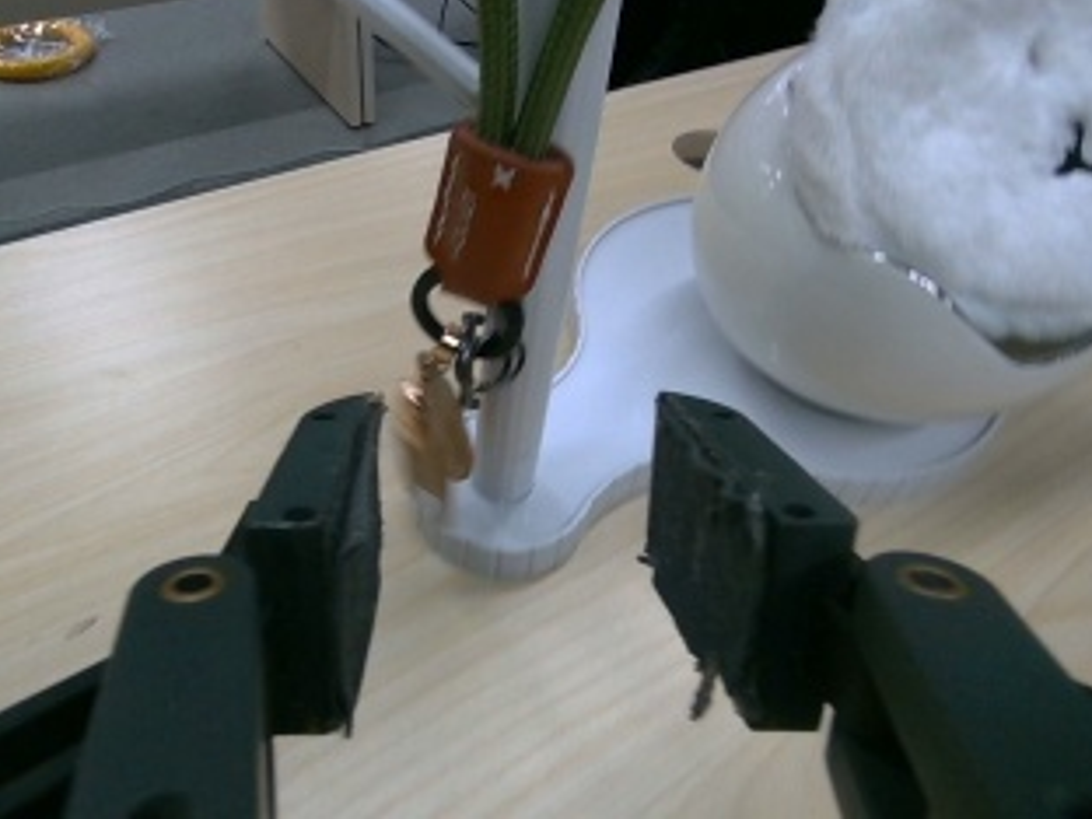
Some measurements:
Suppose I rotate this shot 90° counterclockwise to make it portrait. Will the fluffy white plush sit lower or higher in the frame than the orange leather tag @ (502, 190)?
higher

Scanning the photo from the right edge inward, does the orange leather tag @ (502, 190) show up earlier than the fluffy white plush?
no

